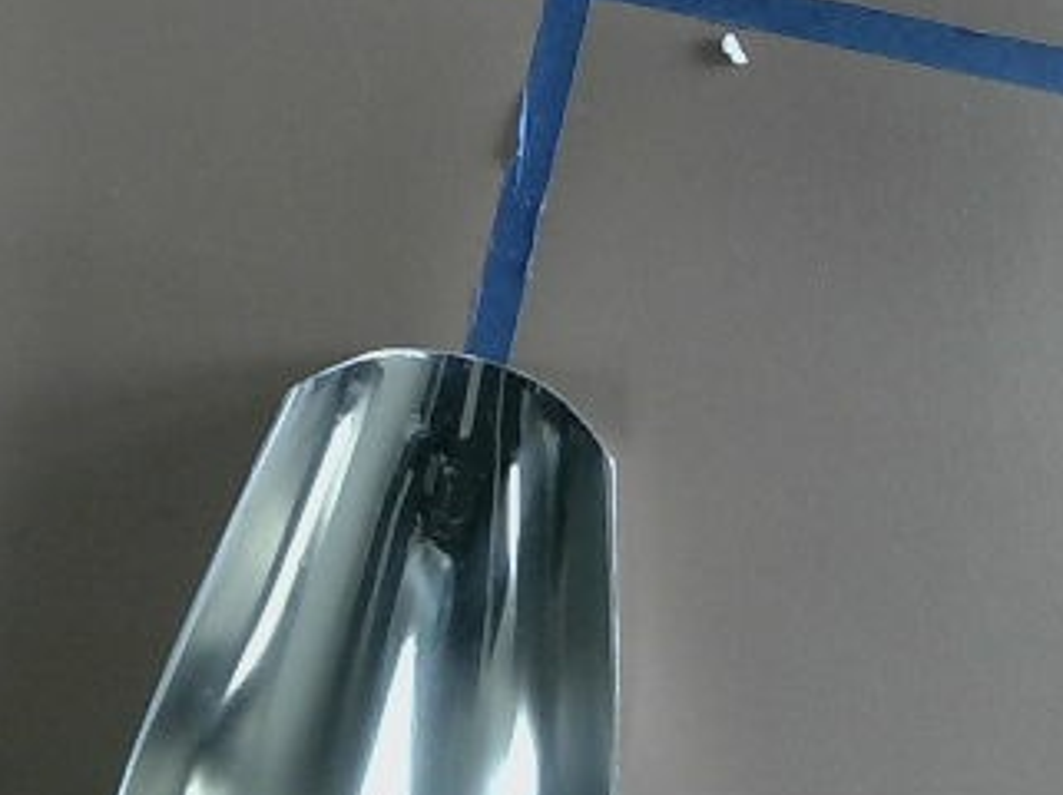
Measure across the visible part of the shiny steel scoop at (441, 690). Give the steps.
Physical size ≈ 9.3 cm
Edges: (157, 690), (614, 690)
Size in the image = 614 − 157 = 457 px
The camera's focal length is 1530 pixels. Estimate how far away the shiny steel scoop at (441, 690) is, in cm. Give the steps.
Distance from the camera = focal length × physical size / size in the image = 1530 × 9.3 / 457 = 31.1 cm
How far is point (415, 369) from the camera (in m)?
0.332
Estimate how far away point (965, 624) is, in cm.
33.3
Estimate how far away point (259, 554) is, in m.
0.314
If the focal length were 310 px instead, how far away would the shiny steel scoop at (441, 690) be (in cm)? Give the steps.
Distance from the camera = focal length × physical size / size in the image = 310 × 9.3 / 457 = 6.3 cm
